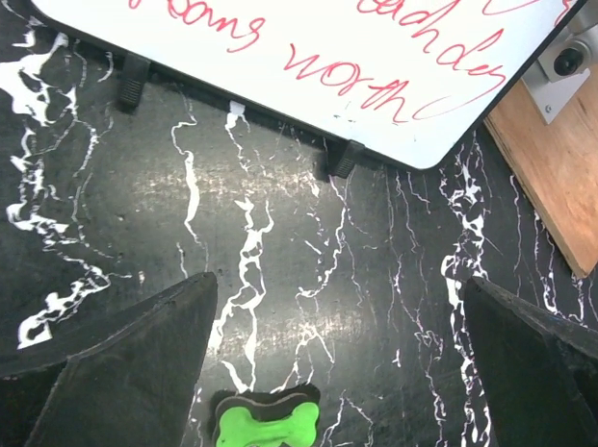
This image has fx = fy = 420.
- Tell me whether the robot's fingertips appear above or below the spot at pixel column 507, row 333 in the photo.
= above
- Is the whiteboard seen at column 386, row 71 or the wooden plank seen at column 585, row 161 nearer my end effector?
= whiteboard
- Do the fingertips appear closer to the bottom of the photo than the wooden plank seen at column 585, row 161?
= yes
